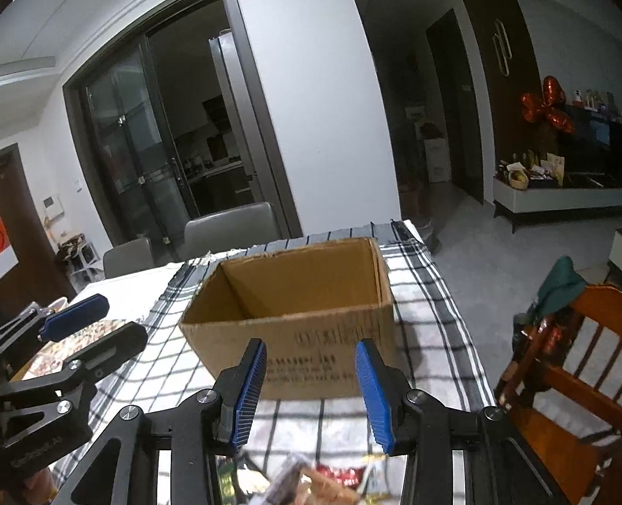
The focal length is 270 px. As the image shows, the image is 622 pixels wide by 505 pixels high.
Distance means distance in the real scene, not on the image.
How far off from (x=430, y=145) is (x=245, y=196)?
252.2cm

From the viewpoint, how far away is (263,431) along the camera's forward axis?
0.286m

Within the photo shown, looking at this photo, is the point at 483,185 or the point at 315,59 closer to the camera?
the point at 315,59

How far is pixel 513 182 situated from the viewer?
5.343 feet

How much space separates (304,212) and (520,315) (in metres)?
1.310

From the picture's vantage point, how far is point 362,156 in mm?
1375

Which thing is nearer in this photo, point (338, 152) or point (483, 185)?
point (338, 152)

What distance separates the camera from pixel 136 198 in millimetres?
1722

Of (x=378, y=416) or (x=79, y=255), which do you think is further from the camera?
(x=79, y=255)

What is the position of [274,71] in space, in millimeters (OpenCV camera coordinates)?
(-188, -959, 1182)

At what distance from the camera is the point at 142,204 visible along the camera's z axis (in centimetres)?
174.4

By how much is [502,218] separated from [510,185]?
456mm

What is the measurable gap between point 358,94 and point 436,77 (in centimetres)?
240.9

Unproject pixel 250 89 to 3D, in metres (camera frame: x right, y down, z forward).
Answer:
(-0.324, -0.892, 1.246)

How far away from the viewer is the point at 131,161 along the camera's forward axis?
157.9cm

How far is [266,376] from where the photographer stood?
0.294 meters

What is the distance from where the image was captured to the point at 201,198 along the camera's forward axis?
137.02 inches
